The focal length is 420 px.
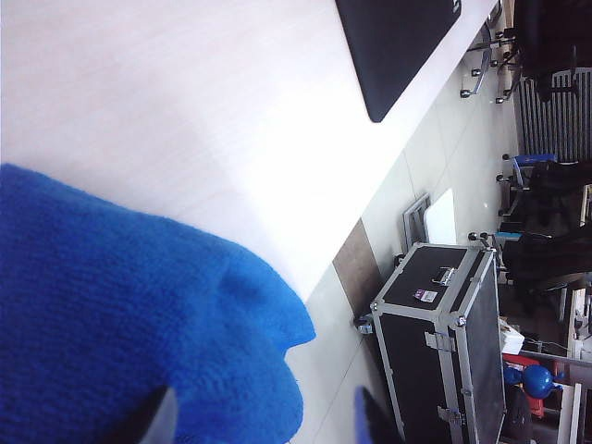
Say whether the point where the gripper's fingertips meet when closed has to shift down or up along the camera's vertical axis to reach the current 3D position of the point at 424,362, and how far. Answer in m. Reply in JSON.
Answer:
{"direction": "down", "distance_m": 0.555}

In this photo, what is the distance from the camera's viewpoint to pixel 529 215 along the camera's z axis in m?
4.676

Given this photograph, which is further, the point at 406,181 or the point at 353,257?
the point at 406,181

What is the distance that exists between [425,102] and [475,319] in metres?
1.482

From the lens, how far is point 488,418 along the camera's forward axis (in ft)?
6.549

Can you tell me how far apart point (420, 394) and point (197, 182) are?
1.934 metres

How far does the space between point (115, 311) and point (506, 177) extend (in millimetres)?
5178

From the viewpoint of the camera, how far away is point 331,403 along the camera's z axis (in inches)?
68.50

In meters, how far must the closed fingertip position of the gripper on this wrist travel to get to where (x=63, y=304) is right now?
0.059

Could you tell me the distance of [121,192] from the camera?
7.10 inches

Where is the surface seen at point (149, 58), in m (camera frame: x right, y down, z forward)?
(-0.069, -0.073, 0.188)

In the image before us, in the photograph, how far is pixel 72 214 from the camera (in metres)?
0.132

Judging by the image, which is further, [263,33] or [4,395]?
[263,33]

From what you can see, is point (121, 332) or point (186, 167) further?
point (186, 167)

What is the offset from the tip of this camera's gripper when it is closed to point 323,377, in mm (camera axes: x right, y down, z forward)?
(86, 579, 1582)

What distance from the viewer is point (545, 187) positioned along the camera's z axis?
4.572 m

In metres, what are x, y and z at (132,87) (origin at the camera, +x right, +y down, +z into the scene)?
(-0.074, -0.059, 0.182)

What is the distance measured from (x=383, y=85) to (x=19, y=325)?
0.340m

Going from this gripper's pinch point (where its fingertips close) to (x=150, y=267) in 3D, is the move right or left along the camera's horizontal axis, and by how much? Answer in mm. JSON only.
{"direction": "left", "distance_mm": 38}

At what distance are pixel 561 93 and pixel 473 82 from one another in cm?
138.1

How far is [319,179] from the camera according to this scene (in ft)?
1.002

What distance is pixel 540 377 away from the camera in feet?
8.283

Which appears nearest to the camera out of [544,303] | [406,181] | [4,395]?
[4,395]

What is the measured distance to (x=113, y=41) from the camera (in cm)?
17.4

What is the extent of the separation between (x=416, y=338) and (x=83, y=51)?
1.777 meters

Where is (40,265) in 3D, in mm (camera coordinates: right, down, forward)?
(-73, 12, 117)

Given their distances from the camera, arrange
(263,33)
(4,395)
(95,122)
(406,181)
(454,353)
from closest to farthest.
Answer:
(4,395) → (95,122) → (263,33) → (454,353) → (406,181)
